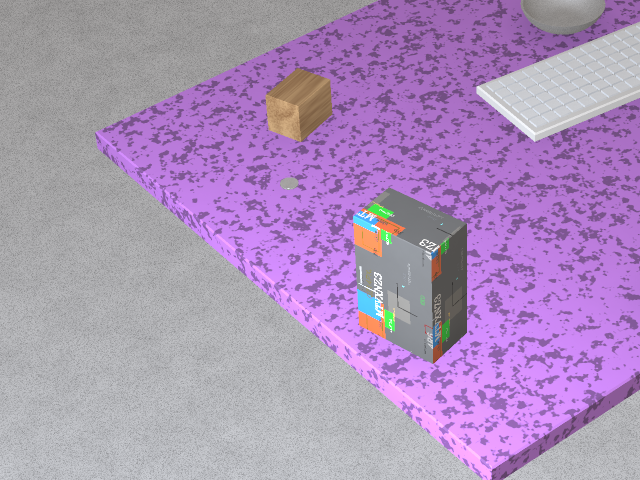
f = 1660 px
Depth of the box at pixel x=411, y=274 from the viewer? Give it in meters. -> ~1.7 m
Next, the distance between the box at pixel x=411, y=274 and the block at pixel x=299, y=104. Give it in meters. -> ~0.4 m
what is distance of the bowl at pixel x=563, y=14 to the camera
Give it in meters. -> ~2.3 m
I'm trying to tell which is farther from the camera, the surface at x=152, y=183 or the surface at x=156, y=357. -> The surface at x=156, y=357
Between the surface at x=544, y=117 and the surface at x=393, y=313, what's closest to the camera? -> The surface at x=393, y=313
